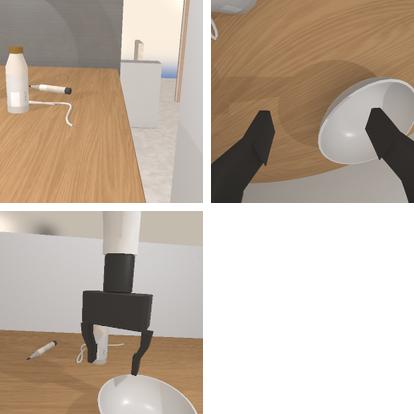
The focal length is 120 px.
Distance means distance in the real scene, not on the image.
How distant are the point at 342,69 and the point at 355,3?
3.44 inches

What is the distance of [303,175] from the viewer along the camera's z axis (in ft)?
0.977

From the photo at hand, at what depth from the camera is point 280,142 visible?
214mm

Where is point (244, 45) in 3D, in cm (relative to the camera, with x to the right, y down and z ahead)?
(-8.4, -7.0, 12.1)

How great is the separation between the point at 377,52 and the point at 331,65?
66mm

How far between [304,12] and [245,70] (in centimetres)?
10.4

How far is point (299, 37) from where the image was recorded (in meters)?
0.123

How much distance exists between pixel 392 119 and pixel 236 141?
0.308m

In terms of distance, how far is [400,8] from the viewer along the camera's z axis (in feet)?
0.319

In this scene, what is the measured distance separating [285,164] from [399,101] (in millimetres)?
277

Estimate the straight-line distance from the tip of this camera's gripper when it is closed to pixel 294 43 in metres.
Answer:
0.093

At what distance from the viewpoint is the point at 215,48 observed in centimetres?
11.5

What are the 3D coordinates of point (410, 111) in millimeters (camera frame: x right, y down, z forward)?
(147, 15, 136)

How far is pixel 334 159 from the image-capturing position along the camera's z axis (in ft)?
0.539

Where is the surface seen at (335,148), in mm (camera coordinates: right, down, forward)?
(37, 75, 178)

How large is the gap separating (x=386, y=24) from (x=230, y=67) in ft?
0.715

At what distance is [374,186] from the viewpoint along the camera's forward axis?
0.273m

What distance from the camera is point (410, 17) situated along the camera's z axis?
101 mm

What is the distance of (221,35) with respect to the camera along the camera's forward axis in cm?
10.8
